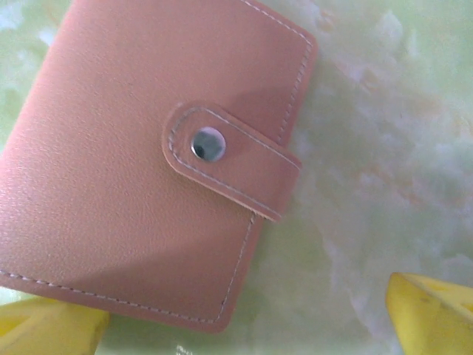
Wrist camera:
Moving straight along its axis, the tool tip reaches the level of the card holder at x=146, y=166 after 0.3in.
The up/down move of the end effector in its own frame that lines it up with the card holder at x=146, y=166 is 1.6in up.
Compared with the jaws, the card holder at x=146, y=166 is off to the left.
